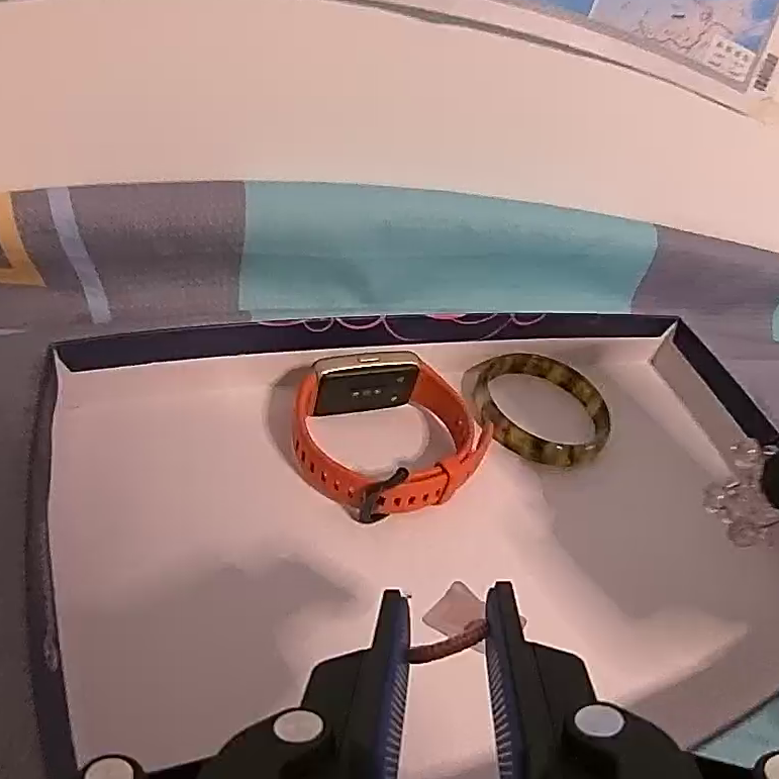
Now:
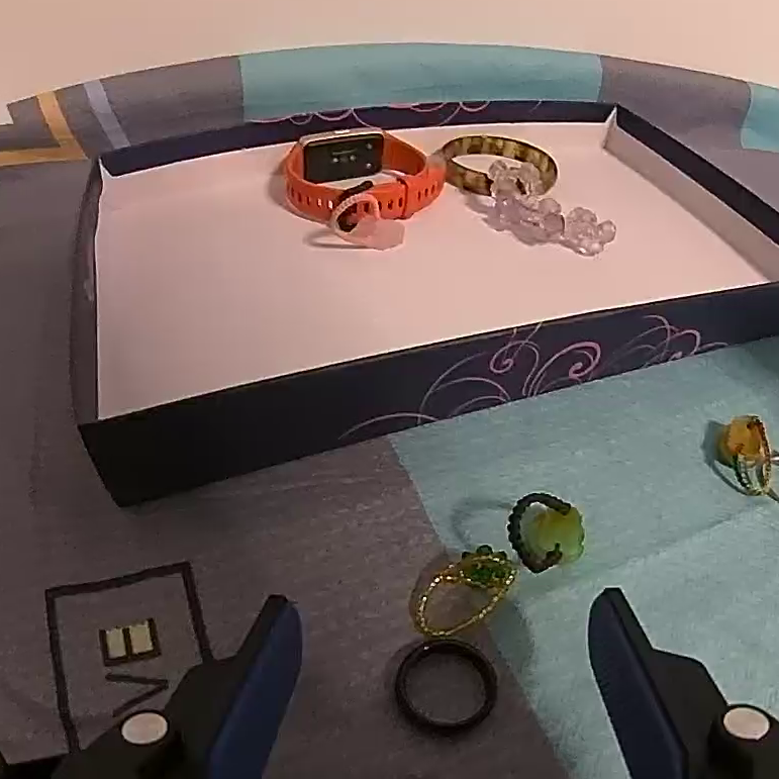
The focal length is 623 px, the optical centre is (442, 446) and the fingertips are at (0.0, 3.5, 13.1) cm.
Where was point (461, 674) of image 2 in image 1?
out of view
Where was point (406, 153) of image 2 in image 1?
[441, 391]
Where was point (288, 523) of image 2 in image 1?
out of view
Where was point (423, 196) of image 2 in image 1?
[464, 479]
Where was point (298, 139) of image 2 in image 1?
[312, 353]
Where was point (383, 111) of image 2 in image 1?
[419, 321]
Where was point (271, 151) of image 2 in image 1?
[276, 358]
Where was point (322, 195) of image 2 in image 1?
[343, 477]
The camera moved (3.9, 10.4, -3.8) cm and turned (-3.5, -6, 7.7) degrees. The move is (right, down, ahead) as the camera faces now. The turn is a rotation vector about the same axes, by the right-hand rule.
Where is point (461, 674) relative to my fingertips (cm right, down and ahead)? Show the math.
Same point in image 1: out of view, so can't triangulate
Depth: about 13.4 cm
Right of the camera: about 0.4 cm
Down from the camera: about 5.2 cm
Offset = (right, down, depth) - fingertips = (0.4, 5.2, 13.4) - (0.0, 3.5, 13.1) = (0.4, 1.7, 0.3) cm
Between the fingers? maybe
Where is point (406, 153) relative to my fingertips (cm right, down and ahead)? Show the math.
Same point in image 1: (441, 391)
Lens distortion: too large to triangulate
Depth: about 27.2 cm
Right of the camera: about -1.7 cm
Down from the camera: about -13.9 cm
Offset = (right, down, depth) - fingertips = (-1.7, -13.9, 27.2) - (0.0, 3.5, 13.1) = (-1.7, -17.4, 14.1) cm
Between the fingers? no
